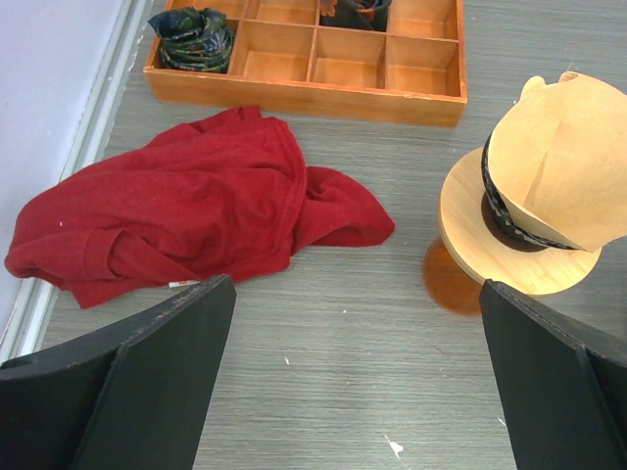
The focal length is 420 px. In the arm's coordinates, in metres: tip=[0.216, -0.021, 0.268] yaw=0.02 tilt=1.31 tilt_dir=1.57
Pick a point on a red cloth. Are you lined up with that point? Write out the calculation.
Red cloth: pixel (204, 206)
Spot straight below the gripper: (336, 376)
Gap right in the picture ≈ -0.125 m
Gap up in the picture ≈ 0.140 m
Picture right, in the arm's axes = (cos(yaw), sin(yaw)) = (cos(0.02), sin(0.02)) = (1.000, 0.020)
Picture up, in the arm's axes = (-sin(yaw), cos(yaw)) = (-0.020, 1.000)
Move = gap right * picture right + gap up * picture up = -0.125 * (1.000, 0.020) + 0.140 * (-0.020, 1.000) = (-0.128, 0.138) m
Target = tip + move = (0.216, -0.021) + (-0.128, 0.138) = (0.088, 0.117) m
Length of the move = sqrt((-0.128)^2 + 0.138^2) = 0.188 m
Lined up (within 0.02 m)? 0.188 >= 0.02, so no
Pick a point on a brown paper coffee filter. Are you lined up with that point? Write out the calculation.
Brown paper coffee filter: pixel (582, 159)
Spot straight below the gripper: (336, 376)
Gap right in the picture ≈ 0.150 m
Gap up in the picture ≈ 0.114 m
Picture right, in the arm's axes = (cos(yaw), sin(yaw)) = (cos(0.02), sin(0.02)) = (1.000, 0.020)
Picture up, in the arm's axes = (-sin(yaw), cos(yaw)) = (-0.020, 1.000)
Move = gap right * picture right + gap up * picture up = 0.150 * (1.000, 0.020) + 0.114 * (-0.020, 1.000) = (0.148, 0.117) m
Target = tip + move = (0.216, -0.021) + (0.148, 0.117) = (0.364, 0.096) m
Length of the move = sqrt(0.148^2 + 0.117^2) = 0.189 m
Lined up (within 0.02 m)? 0.189 >= 0.02, so no
